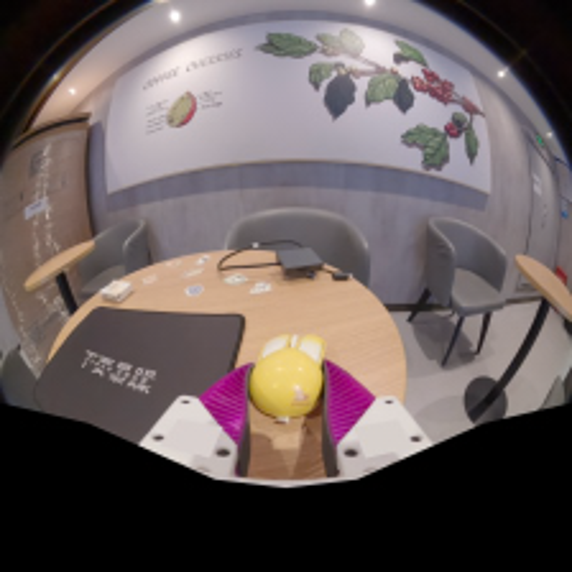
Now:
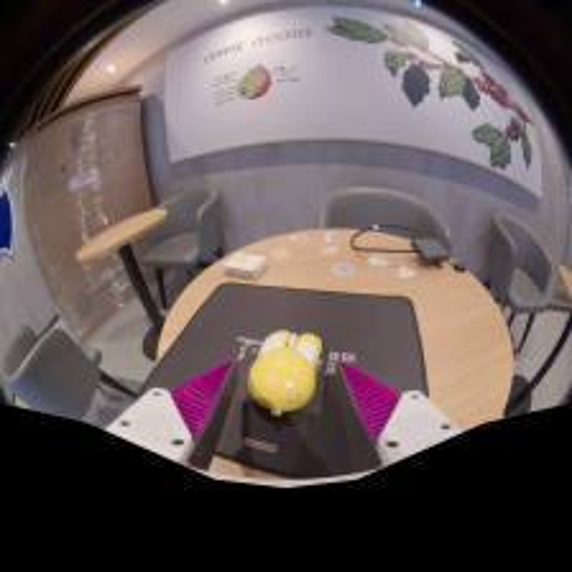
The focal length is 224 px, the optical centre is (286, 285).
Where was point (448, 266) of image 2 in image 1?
[325, 277]
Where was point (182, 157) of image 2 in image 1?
[116, 187]
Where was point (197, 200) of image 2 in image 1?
[126, 231]
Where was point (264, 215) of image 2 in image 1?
[188, 244]
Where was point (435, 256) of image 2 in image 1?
[297, 267]
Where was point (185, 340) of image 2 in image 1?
[62, 352]
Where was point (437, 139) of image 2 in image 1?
[360, 149]
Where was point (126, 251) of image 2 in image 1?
[62, 282]
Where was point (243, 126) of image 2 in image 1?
[169, 155]
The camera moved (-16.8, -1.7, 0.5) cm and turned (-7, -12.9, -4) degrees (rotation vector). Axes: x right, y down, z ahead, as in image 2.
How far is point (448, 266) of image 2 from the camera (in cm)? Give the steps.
Same point in image 1: (325, 277)
Lens distortion: too large to triangulate
Depth by eye ≈ 36.0 cm
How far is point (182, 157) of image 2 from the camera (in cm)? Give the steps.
Same point in image 1: (116, 187)
Lens distortion: too large to triangulate
Depth by eye ≈ 134.6 cm
